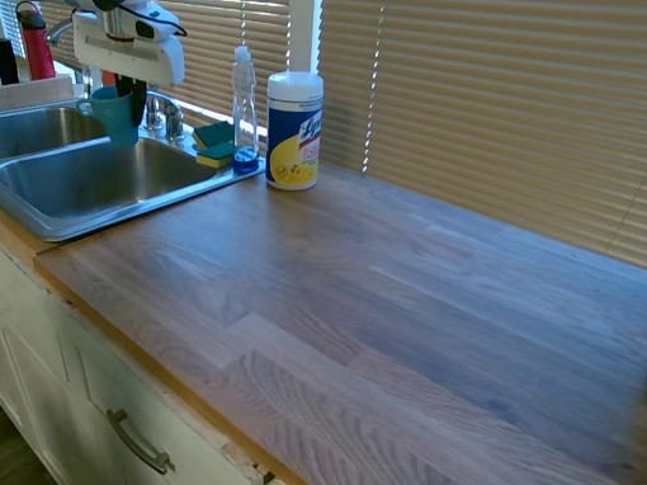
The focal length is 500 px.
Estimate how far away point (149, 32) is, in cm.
76.7
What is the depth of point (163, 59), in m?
0.803
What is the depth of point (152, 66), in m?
0.820
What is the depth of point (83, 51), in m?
0.858
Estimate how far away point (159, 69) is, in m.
0.818
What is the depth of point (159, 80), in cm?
83.3
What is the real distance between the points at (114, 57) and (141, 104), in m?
0.091
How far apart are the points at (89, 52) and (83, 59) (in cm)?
2.1
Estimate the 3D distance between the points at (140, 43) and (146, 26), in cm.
4.0
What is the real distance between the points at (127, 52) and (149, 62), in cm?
4.1
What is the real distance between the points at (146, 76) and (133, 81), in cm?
3.8
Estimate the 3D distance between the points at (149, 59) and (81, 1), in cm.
15.5
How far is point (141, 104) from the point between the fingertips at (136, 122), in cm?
4.2
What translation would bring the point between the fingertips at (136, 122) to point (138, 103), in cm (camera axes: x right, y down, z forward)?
1.4, -2.2, -4.2
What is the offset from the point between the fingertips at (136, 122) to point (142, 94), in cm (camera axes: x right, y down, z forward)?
2.2, -3.7, -4.4
